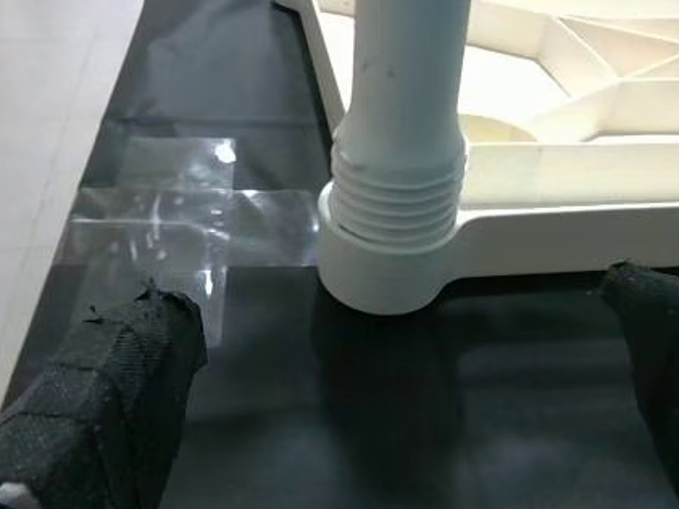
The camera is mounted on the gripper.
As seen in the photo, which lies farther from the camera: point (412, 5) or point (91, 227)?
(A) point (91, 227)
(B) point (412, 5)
(A)
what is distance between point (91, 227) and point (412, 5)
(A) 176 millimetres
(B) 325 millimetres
(A)
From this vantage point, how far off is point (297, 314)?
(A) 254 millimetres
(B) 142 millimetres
(A)
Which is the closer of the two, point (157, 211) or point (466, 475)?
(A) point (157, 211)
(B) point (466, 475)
(B)
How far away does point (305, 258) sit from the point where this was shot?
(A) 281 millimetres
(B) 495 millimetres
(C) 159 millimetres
(A)
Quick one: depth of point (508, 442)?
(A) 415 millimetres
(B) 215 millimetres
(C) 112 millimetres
(B)
